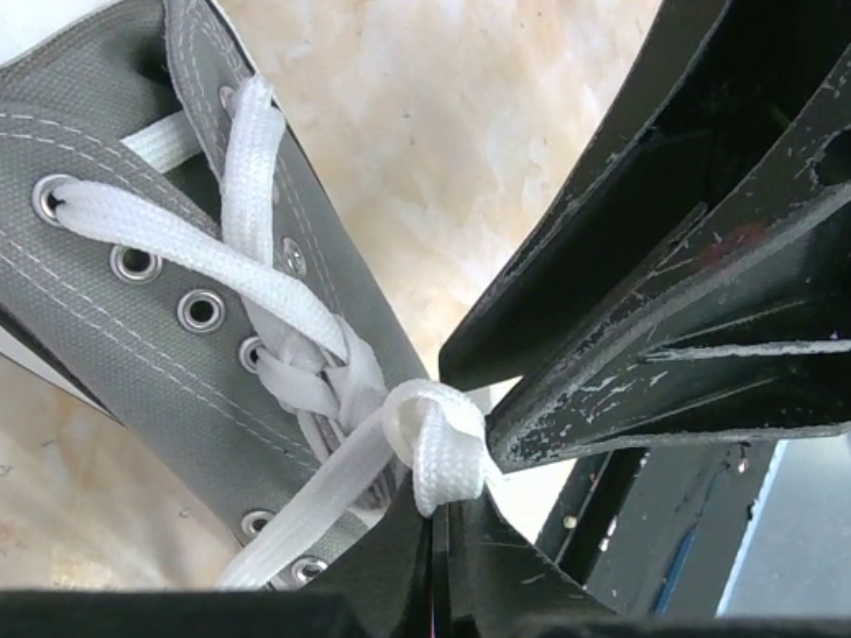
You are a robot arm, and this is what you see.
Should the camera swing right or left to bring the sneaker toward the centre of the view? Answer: Left.
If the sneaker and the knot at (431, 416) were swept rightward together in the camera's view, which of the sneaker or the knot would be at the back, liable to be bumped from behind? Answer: The sneaker.
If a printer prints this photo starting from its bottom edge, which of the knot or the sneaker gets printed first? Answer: The knot.
